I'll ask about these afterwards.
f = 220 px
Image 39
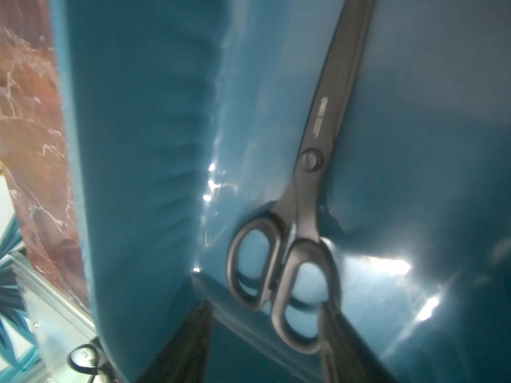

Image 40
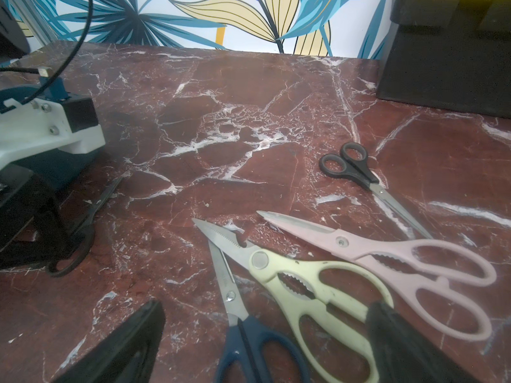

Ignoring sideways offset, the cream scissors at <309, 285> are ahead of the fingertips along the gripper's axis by 69 mm.
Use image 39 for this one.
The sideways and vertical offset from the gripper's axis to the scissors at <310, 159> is 21 mm right and 55 mm up.
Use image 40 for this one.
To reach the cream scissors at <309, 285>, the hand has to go right.
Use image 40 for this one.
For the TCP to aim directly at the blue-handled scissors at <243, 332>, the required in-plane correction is 16 mm left and 82 mm down.
